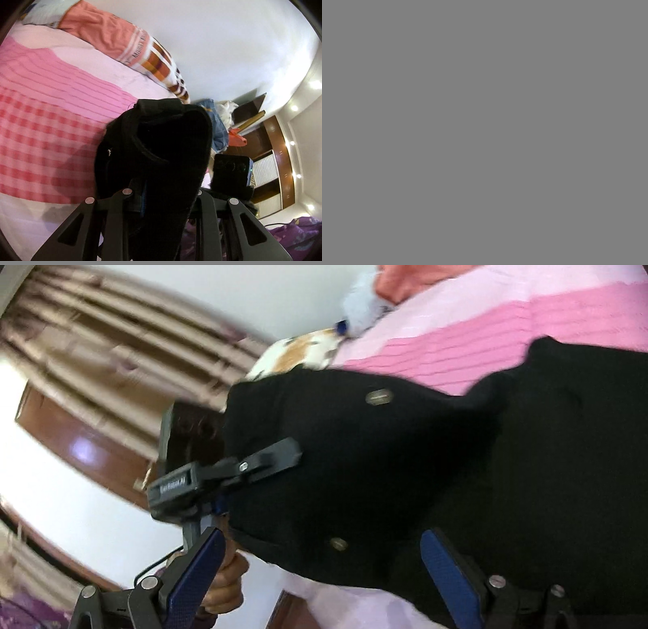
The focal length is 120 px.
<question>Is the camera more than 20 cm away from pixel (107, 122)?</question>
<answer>Yep</answer>
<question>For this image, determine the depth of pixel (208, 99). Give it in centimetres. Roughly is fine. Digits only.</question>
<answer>113</answer>
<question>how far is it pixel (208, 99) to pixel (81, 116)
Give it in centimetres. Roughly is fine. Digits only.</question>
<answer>116</answer>
